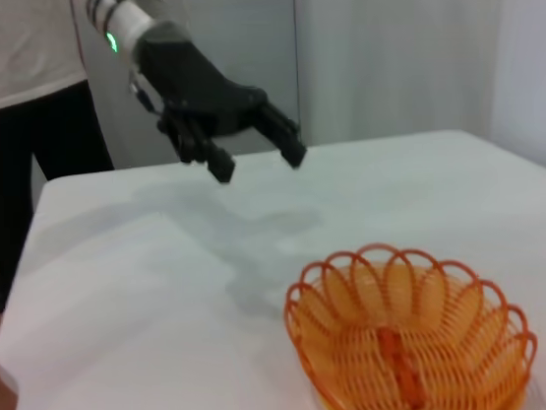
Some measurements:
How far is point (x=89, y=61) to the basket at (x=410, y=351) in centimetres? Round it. 174 cm
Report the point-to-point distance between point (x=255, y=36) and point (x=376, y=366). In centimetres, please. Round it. 177 cm
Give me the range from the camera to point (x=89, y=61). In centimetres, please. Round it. 191 cm
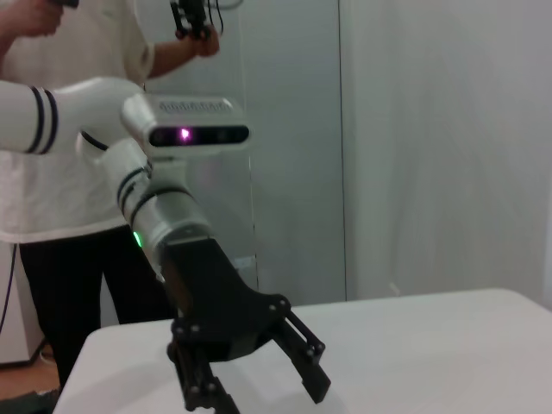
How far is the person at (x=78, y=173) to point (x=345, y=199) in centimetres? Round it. 111 cm
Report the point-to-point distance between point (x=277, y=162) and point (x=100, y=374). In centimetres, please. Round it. 143 cm
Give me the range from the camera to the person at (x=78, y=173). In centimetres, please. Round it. 111 cm
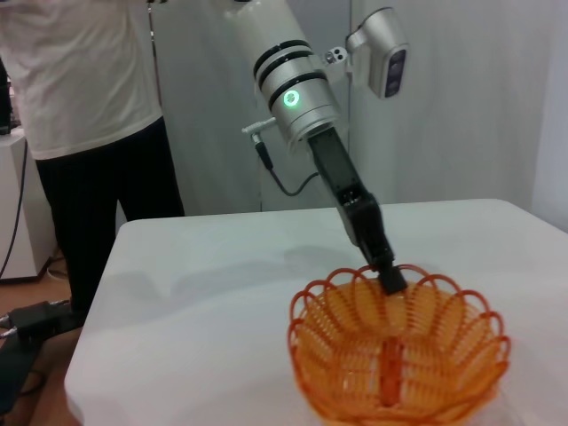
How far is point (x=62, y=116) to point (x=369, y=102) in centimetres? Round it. 102 cm
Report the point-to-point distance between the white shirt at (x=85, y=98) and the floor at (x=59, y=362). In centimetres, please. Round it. 85 cm
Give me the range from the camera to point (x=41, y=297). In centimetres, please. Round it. 201 cm
